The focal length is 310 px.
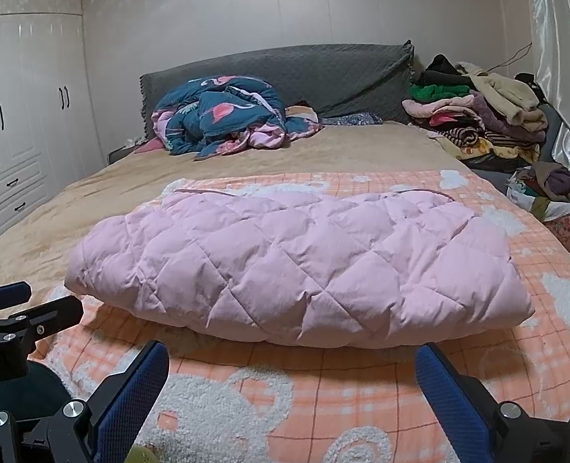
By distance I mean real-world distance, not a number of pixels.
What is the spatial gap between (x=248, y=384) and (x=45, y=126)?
111.34 inches

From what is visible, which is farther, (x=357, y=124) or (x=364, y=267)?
(x=357, y=124)

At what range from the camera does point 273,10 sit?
2008 millimetres

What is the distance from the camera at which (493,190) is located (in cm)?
72.4

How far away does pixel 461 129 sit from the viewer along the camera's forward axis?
149.7 centimetres

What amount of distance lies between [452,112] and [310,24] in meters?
1.321

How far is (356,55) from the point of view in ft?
6.430

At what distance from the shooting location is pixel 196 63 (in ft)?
7.162

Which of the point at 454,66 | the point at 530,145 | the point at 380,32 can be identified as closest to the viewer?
the point at 530,145

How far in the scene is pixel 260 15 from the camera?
2037mm

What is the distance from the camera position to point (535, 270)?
38.0 cm

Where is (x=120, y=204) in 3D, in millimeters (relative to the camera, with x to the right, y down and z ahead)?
(-551, -102, 923)

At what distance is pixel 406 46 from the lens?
6.131 feet

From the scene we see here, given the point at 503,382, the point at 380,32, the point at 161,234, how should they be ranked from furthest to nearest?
the point at 380,32 → the point at 161,234 → the point at 503,382

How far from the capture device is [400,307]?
0.257 meters

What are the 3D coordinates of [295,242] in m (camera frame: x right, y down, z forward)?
(0.011, 0.012, 0.329)

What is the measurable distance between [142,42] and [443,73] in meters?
2.486

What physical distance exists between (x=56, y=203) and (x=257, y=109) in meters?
1.074

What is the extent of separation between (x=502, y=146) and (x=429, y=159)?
893 millimetres

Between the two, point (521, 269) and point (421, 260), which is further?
point (521, 269)

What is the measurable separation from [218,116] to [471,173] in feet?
3.735

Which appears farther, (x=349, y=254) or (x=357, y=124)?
(x=357, y=124)

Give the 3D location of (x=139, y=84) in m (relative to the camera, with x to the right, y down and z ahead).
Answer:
(-1.342, -1.390, 2.383)
